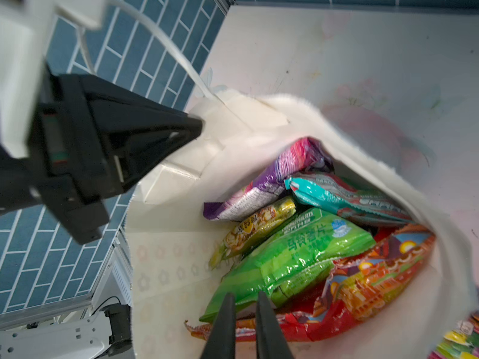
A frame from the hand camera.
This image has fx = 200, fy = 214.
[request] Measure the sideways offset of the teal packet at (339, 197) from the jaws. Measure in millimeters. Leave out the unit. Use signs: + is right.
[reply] +99
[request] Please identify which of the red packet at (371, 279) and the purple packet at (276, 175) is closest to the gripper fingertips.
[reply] red packet
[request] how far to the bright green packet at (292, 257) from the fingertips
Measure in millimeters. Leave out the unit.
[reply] 88
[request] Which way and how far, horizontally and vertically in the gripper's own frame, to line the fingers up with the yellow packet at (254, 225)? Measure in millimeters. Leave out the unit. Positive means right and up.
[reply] (+18, -60)
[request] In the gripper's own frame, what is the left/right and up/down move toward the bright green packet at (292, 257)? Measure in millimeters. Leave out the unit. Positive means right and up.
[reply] (+44, -39)
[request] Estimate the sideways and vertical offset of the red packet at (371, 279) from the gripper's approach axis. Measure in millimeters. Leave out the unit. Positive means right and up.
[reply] (+86, -24)
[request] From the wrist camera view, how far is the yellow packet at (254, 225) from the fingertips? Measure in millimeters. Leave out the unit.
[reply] 148
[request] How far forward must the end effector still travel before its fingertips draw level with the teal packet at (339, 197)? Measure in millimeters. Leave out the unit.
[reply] 114
